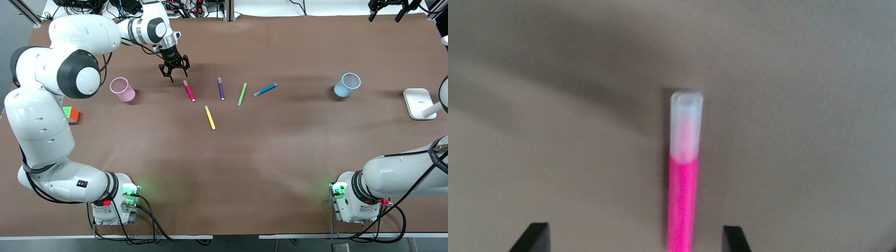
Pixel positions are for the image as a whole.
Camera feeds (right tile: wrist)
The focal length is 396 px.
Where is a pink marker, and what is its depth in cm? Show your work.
Location: (683, 183)
Edge pixels: (668, 180), (696, 182)
Apparent size = √((696 - 668)² + (182 - 180)²) = 28 px
Real size ≈ 1.6 cm
Distance = focal length · real size / apparent size = 396 · 1.6 / 28 = 22.6 cm
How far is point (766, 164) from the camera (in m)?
0.219
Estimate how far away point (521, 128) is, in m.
0.212
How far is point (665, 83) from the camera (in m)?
0.192
